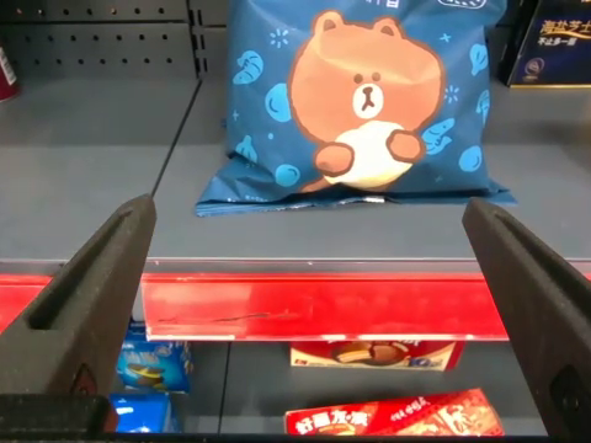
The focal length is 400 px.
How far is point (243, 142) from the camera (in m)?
0.245
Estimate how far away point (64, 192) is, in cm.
28.3
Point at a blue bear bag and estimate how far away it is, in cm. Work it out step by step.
Pixel: (357, 105)
Edges: (228, 107), (489, 104)
Apparent size = √((489 − 228)² + (107 − 104)²) = 261 px
Real size ≈ 15.9 cm
Distance from the camera = focal length × real size ÷ apparent size = 400 × 15.9 ÷ 261 = 24.4 cm
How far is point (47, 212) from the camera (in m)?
0.267
